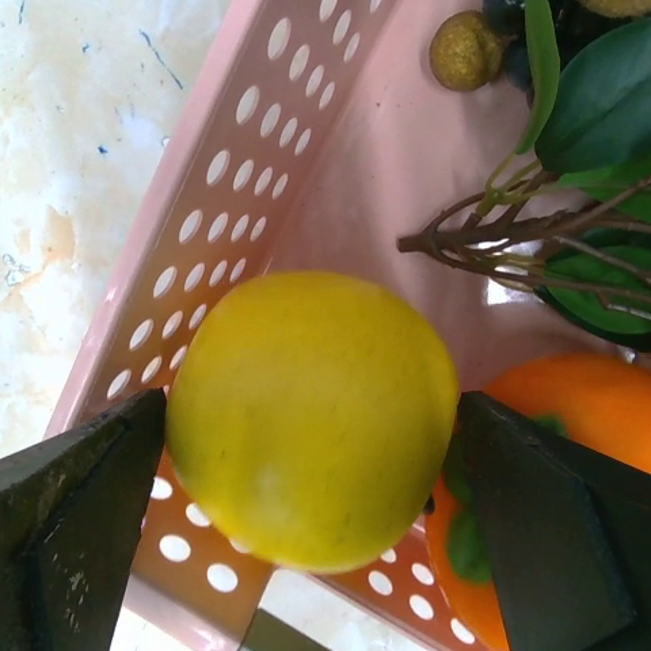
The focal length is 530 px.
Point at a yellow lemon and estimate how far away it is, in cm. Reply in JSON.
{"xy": [316, 389], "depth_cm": 11.2}
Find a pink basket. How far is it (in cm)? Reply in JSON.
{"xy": [319, 145], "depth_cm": 17.5}
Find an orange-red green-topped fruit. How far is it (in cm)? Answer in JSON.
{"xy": [617, 407], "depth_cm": 12.7}
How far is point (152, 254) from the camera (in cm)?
11.2
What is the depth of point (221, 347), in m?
0.121
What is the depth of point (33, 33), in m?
0.191
